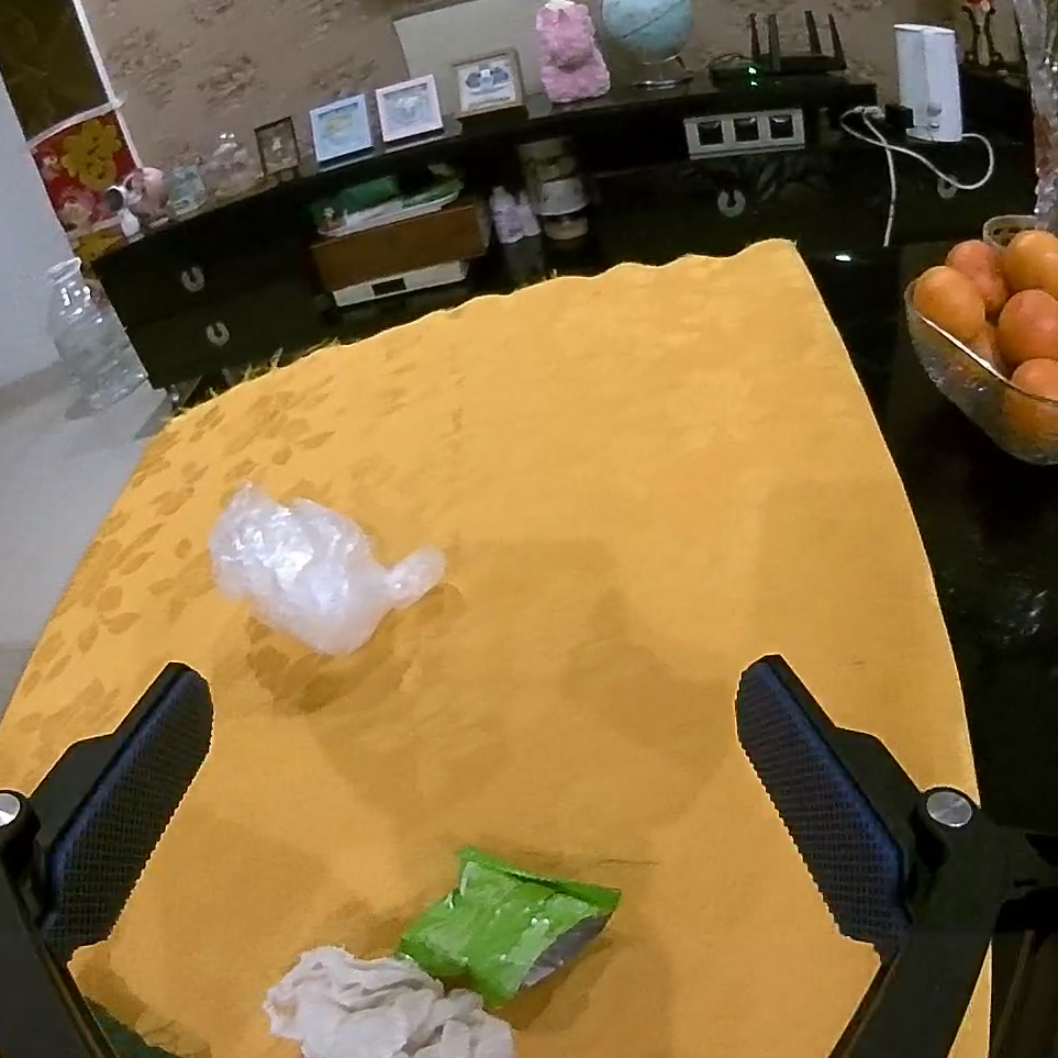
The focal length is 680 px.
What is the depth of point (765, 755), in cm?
9.7
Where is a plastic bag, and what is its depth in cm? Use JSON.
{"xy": [316, 572], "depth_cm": 30.1}
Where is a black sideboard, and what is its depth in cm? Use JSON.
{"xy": [481, 204], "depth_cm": 132.6}
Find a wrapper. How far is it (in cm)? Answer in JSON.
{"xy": [509, 919], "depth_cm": 18.7}
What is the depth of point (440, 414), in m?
0.466
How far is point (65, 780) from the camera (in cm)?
7.4
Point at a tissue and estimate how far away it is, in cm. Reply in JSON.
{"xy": [399, 1039], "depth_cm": 14.3}
